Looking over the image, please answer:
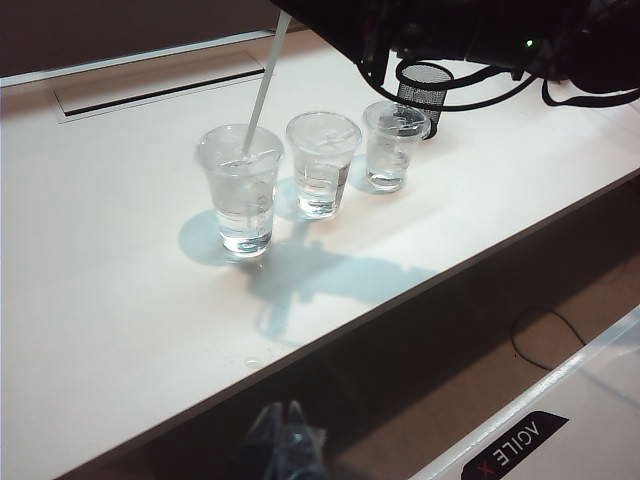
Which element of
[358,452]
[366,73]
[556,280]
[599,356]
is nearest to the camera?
[366,73]

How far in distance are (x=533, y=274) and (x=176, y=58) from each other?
4.418 feet

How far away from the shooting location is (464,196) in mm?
707

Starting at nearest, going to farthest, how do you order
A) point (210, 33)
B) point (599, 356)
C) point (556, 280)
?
point (599, 356) < point (210, 33) < point (556, 280)

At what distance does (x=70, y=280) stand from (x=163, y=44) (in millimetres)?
566

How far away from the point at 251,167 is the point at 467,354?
3.643 feet

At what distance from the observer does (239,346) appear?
1.642ft

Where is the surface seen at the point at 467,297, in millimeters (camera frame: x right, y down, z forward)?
(467, 190, 1527)

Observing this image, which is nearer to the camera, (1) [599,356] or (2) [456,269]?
(1) [599,356]

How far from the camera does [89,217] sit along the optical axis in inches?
24.03

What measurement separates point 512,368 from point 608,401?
925mm

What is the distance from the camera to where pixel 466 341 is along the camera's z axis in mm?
1411

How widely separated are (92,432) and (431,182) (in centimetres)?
55.7

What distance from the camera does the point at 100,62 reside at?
0.867 metres

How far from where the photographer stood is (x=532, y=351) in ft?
4.615

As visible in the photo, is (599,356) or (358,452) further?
(358,452)

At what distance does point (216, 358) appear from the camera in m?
0.489

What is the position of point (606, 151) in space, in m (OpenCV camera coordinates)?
(0.505, -0.163, 0.829)

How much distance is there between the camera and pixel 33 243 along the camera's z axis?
0.571 m

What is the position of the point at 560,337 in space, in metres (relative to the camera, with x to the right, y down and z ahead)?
(0.738, 0.307, 1.452)

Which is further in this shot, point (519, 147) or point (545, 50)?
point (519, 147)

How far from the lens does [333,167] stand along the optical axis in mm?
574

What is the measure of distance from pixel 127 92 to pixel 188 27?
0.196 metres
